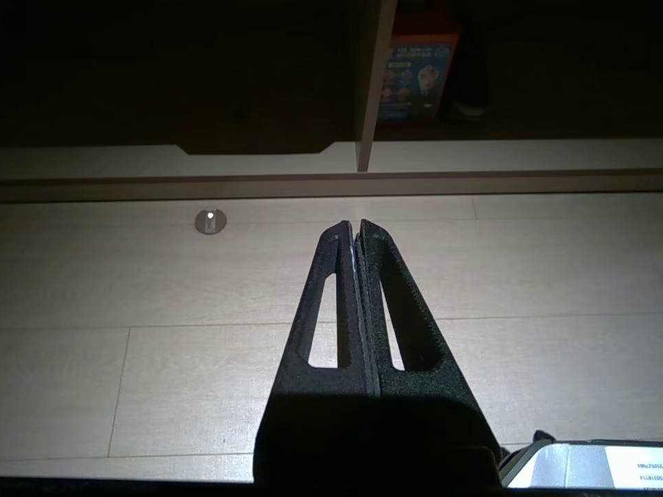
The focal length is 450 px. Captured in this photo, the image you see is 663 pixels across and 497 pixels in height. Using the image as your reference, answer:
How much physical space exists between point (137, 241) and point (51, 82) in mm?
386

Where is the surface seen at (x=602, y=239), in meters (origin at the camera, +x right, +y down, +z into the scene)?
(0.499, -0.017, 0.845)

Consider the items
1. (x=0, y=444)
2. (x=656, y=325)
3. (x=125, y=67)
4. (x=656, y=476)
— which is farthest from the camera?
(x=125, y=67)

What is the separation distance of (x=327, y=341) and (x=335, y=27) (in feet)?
2.252

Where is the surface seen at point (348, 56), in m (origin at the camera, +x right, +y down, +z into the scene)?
(0.033, -0.385, 0.909)

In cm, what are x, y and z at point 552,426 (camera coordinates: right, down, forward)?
(33.4, 26.9, 68.5)

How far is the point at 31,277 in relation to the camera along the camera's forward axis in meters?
0.766

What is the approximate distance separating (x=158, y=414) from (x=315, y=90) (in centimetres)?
65.0

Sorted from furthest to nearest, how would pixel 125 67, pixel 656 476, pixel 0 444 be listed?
pixel 125 67
pixel 0 444
pixel 656 476

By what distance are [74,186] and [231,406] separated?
48.5 cm

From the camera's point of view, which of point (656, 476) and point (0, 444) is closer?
point (656, 476)

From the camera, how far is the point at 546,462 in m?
0.431

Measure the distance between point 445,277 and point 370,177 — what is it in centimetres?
22.1

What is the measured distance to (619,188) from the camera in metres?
0.878

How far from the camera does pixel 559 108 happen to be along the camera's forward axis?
0.891 m

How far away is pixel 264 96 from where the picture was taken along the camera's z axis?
878 millimetres

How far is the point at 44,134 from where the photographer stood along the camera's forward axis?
0.818 metres

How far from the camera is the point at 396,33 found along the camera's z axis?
694 millimetres

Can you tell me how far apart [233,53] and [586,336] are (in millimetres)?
853

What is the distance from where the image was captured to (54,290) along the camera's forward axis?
755mm

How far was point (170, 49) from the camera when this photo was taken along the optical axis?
93.2 cm

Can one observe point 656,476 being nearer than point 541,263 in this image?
Yes

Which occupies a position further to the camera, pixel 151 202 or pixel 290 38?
pixel 290 38
